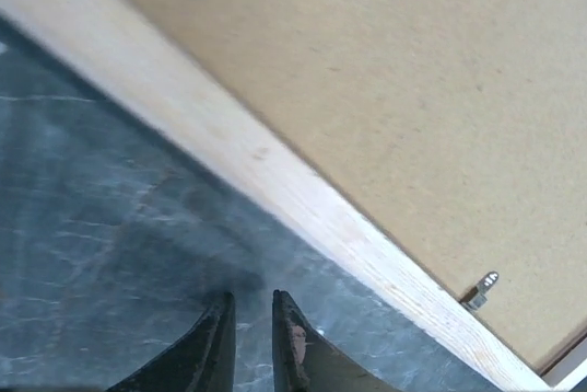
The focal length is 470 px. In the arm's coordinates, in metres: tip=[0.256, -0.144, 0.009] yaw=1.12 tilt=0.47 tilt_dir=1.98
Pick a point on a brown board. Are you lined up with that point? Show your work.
Brown board: pixel (490, 102)
Where the gripper would land: (248, 294)
Error right in the image ≈ 0.072 m
Error up in the image ≈ 0.056 m
Image right, in the arm's axes = (cos(yaw), sin(yaw)) = (cos(1.12), sin(1.12)) = (0.436, 0.900)
Image up, in the arm's axes = (-sin(yaw), cos(yaw)) = (-0.900, 0.436)
Move = error right * image right + error up * image up = 0.072 * (0.436, 0.900) + 0.056 * (-0.900, 0.436) = (-0.019, 0.089) m
New position = tip + move = (0.256, -0.144) + (-0.019, 0.089) = (0.237, -0.055) m
Length of the move = sqrt((-0.019)^2 + 0.089^2) = 0.091 m
Lined up (within 0.02 m)? 0.091 >= 0.02, so no
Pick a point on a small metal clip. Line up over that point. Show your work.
Small metal clip: pixel (473, 300)
Where the gripper would land: (248, 294)
Error right in the image ≈ 0.089 m
Error up in the image ≈ -0.021 m
Image right, in the arm's axes = (cos(yaw), sin(yaw)) = (cos(1.12), sin(1.12)) = (0.436, 0.900)
Image up, in the arm's axes = (-sin(yaw), cos(yaw)) = (-0.900, 0.436)
Move = error right * image right + error up * image up = 0.089 * (0.436, 0.900) + (-0.021) * (-0.900, 0.436) = (0.058, 0.071) m
New position = tip + move = (0.256, -0.144) + (0.058, 0.071) = (0.314, -0.073) m
Length of the move = sqrt(0.058^2 + 0.071^2) = 0.092 m
Lined up to begin with (within 0.02 m)? 0.092 >= 0.02, so no
